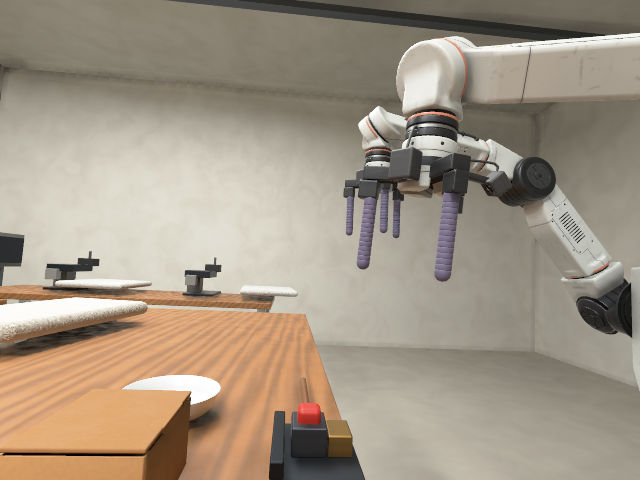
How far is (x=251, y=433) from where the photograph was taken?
627 millimetres

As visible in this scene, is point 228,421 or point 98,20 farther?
point 98,20

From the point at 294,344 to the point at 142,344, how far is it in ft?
1.75

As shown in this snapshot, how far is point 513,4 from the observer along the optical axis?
3335 mm

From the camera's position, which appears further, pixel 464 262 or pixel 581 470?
pixel 464 262

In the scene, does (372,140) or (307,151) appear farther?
(307,151)

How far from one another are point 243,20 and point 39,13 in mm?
2166

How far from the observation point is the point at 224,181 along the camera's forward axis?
199.51 inches

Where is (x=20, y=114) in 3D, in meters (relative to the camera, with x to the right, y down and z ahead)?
(-4.083, -1.711, 4.893)

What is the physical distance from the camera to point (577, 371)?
4.26 meters

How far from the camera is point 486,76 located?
1.352 ft

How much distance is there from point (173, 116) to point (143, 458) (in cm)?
546.5

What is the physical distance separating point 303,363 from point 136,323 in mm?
952

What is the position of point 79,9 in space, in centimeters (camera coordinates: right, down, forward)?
(-247.6, -237.3, 369.5)

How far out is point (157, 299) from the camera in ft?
9.49

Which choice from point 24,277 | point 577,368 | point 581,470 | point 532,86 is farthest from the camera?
point 24,277

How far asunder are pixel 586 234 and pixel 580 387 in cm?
372.2

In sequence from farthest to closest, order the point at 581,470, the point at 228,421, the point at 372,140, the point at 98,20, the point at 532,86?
the point at 98,20 > the point at 581,470 > the point at 372,140 > the point at 228,421 > the point at 532,86

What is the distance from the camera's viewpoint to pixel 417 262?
5225 mm

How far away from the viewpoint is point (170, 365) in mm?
1009

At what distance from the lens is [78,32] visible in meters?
4.08

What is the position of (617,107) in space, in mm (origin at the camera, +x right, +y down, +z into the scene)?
(3432, -1528, 4140)

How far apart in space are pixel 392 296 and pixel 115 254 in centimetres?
387.5
